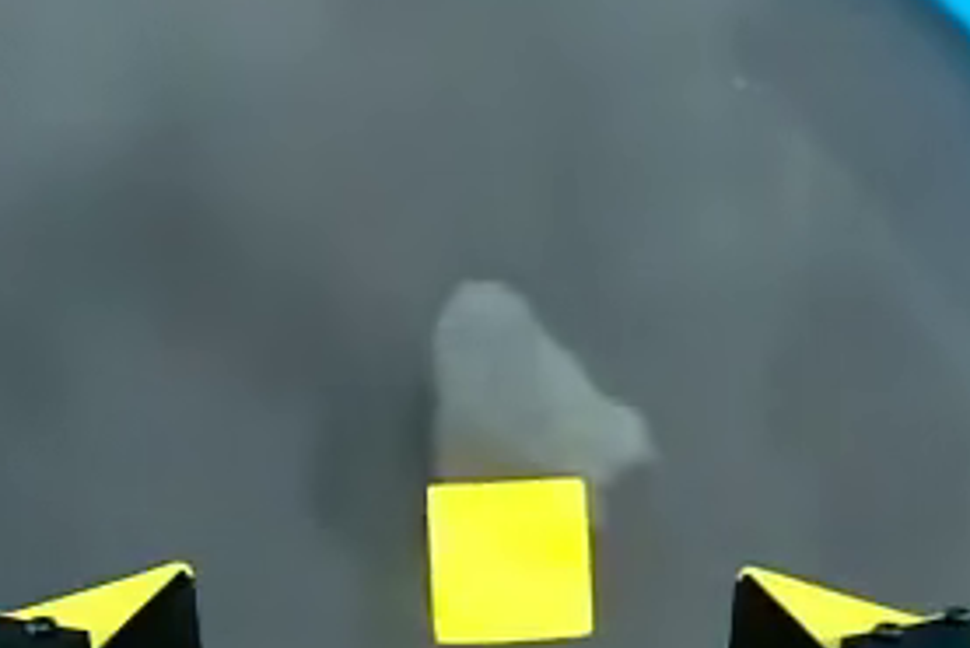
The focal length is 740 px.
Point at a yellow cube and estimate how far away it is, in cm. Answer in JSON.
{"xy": [509, 541], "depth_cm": 12.8}
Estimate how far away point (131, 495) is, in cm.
16.5
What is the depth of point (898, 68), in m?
0.198
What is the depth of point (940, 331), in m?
0.175
